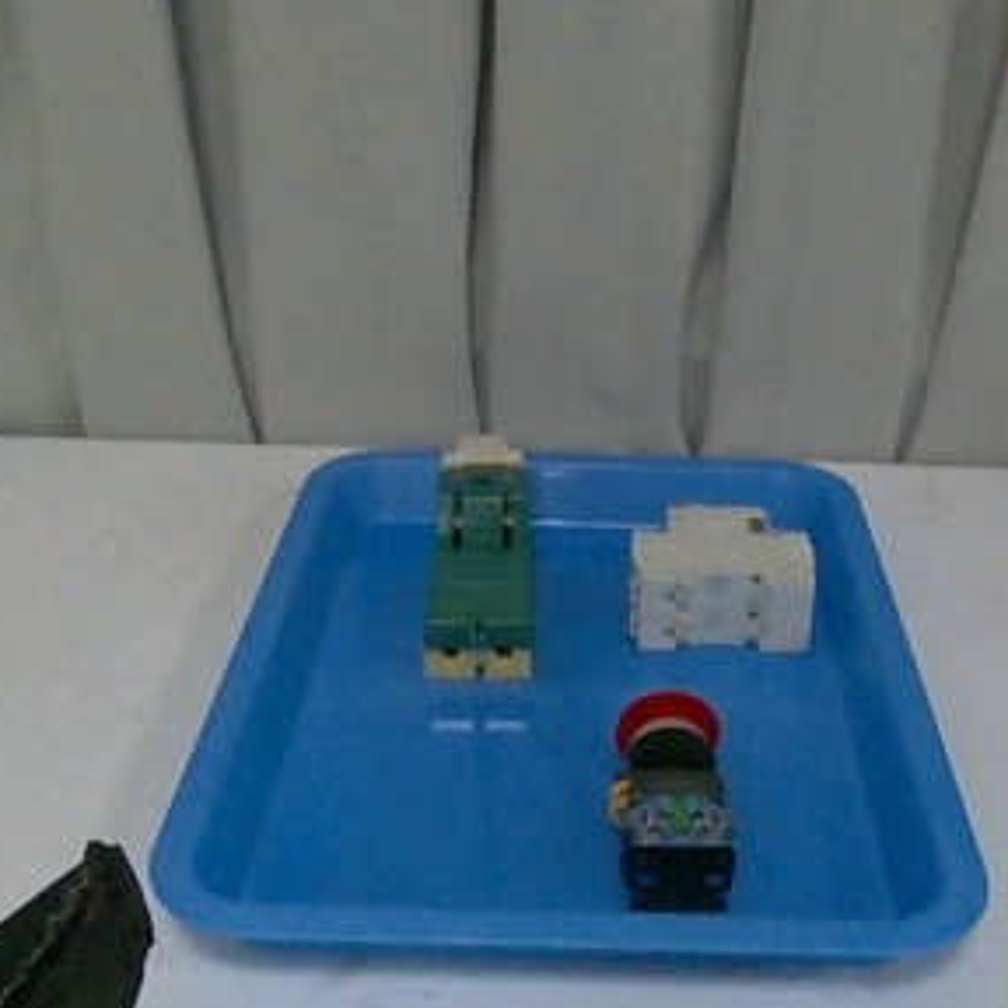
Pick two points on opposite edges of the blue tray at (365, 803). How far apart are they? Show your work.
Actual size ≈ 25.9 cm
Edge pixels: (219, 695), (933, 715)
Apparent size = √((933 − 219)² + (715 − 695)²) = 714 px
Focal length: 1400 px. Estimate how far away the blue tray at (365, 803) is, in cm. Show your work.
Distance from the camera = focal length × actual size ÷ apparent size = 1400 × 25.9 ÷ 714 = 50.8 cm
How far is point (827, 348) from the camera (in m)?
0.71
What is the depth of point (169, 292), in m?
0.70
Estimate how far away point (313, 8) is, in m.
0.62
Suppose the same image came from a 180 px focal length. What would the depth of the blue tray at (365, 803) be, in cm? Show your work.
Distance from the camera = focal length × actual size ÷ apparent size = 180 × 25.9 ÷ 714 = 6.5 cm
